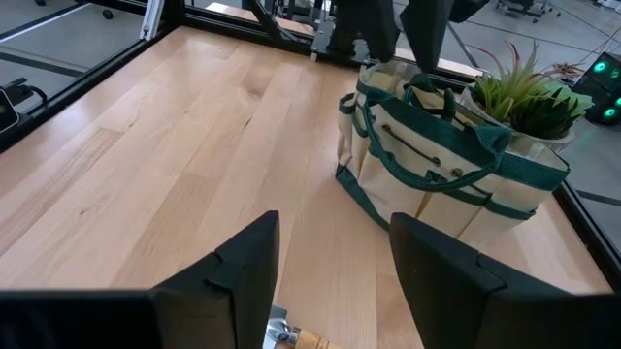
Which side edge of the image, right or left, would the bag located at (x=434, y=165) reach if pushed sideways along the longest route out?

left

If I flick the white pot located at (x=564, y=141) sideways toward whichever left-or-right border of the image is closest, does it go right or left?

right

